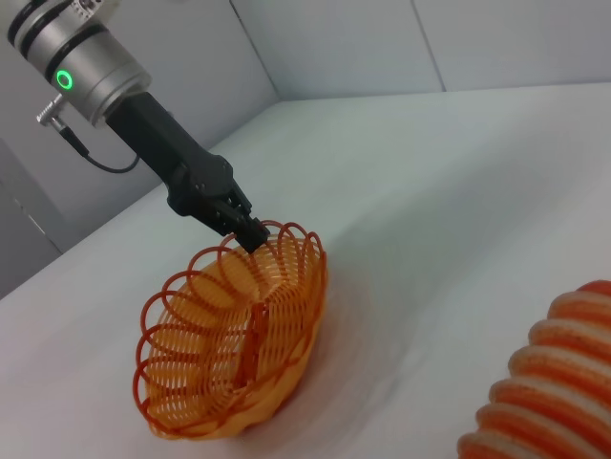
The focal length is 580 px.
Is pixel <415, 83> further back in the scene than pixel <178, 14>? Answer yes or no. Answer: No.
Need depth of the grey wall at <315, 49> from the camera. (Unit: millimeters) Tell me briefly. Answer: In this image, the depth of the grey wall at <315, 49> is roughly 815 mm.
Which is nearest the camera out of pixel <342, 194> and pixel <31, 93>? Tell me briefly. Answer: Looking at pixel <342, 194> and pixel <31, 93>, what sits nearer the lens is pixel <342, 194>.
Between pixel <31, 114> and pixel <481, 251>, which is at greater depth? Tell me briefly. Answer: When pixel <31, 114> and pixel <481, 251> are compared by camera distance, the farther is pixel <31, 114>.
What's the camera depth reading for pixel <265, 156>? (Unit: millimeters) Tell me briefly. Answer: From the viewpoint of this photo, pixel <265, 156> is 773 mm away.
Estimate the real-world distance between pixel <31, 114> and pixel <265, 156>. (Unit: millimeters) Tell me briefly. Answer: The segment joining pixel <31, 114> and pixel <265, 156> has a length of 350 mm.
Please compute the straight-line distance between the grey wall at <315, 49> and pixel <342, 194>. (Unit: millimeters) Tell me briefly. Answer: Taking depth into account, the grey wall at <315, 49> and pixel <342, 194> are 343 mm apart.
